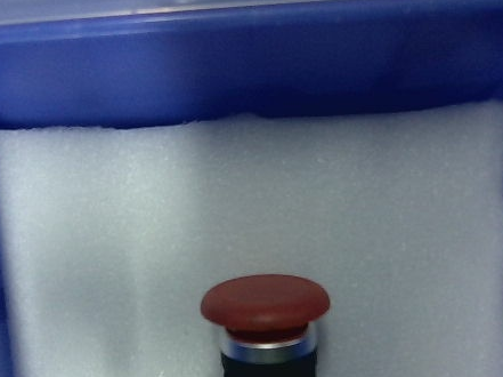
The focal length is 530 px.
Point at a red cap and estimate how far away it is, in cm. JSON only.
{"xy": [261, 307], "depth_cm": 14.5}
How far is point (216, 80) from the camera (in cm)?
15.6
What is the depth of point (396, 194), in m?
0.173
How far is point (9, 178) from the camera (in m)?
0.173
